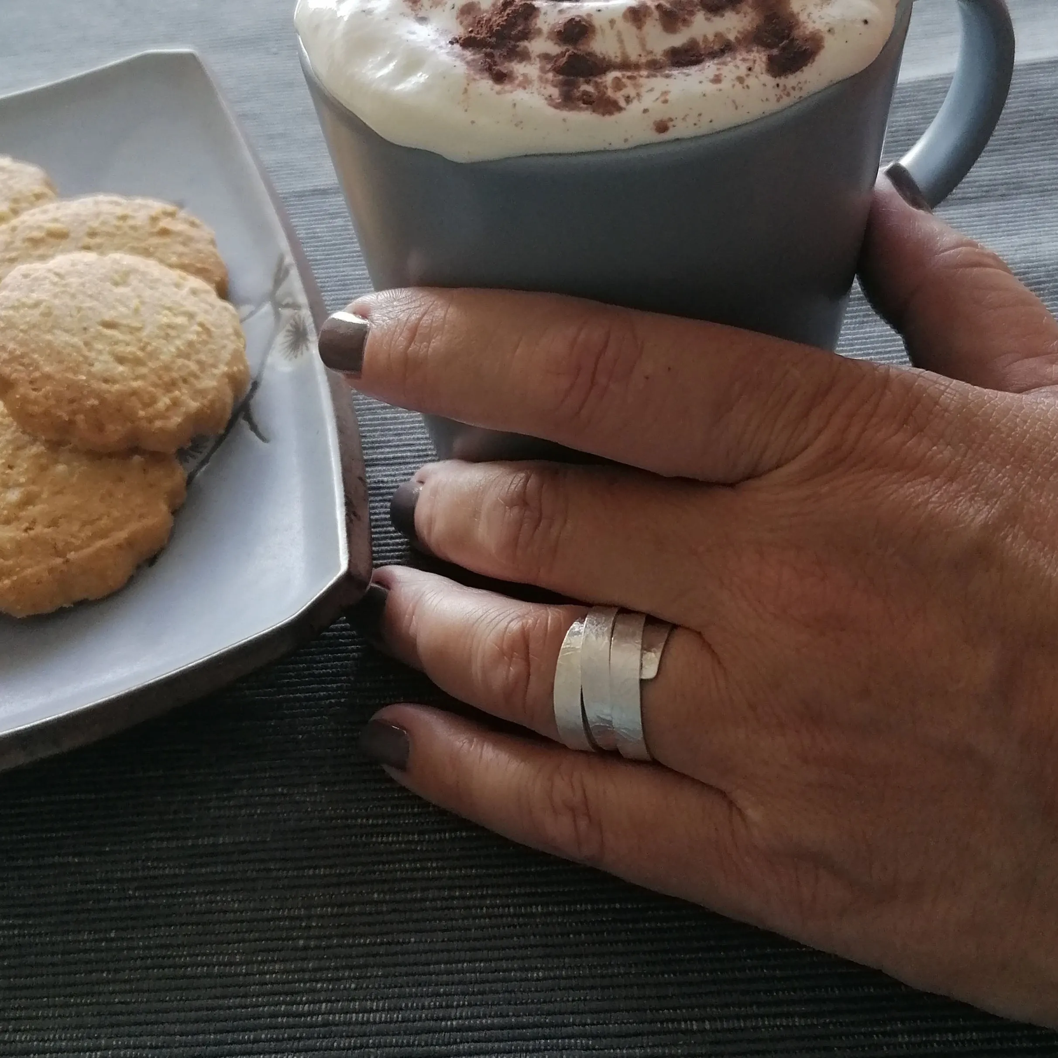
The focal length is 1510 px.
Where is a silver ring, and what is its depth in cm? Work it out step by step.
Pixel: (627, 685)
Endpoints: (625, 614), (630, 760)
Size in the image = √((630 - 625)² + (760 - 614)²) = 146 px
True size ≈ 2.0 cm
Depth = focal length × true size / size in the image = 1510 × 2.0 / 146 = 20.7 cm
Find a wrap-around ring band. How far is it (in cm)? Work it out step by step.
Pixel: (606, 680)
Endpoints: (590, 750), (621, 610)
Size in the image = √((621 - 590)² + (750 - 610)²) = 143 px
True size ≈ 2.0 cm
Depth = focal length × true size / size in the image = 1510 × 2.0 / 143 = 21.1 cm
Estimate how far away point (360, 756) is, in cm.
23.1
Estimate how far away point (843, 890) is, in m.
0.20
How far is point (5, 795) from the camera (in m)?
0.23
